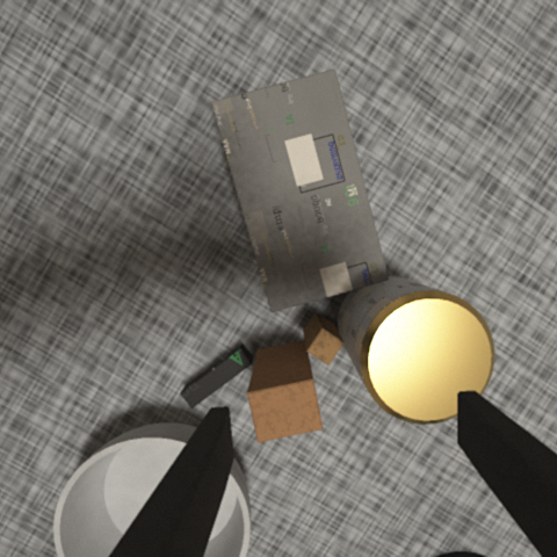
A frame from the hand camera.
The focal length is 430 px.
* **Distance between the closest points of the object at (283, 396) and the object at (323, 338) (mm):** 5
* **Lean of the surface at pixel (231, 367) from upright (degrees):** 90
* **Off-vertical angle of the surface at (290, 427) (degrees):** 90
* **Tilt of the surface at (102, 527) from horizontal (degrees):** 68
